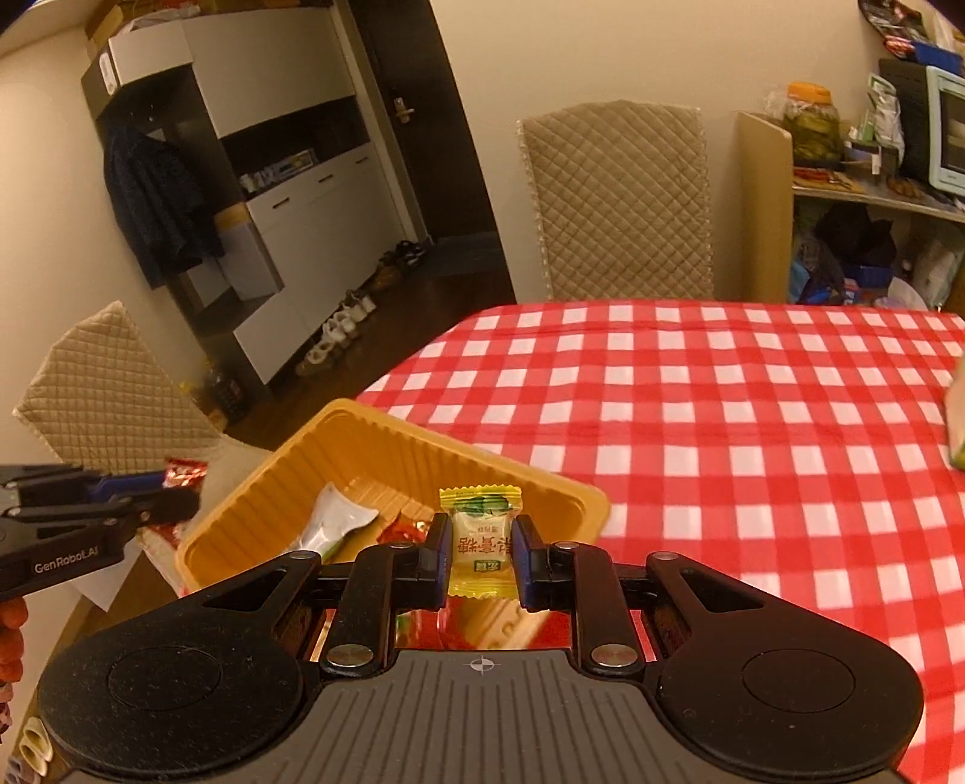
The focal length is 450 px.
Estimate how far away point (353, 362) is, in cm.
212.6
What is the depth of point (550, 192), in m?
0.948
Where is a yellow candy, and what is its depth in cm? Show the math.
Position in the image: (483, 543)
Edge pixels: (480, 485), (480, 600)
Apparent span = 600 − 485 = 115 px
Actual span ≈ 3.7 cm
Depth = focal length × actual span ÷ apparent span = 450 × 3.7 ÷ 115 = 14.5 cm
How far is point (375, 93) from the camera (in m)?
2.344
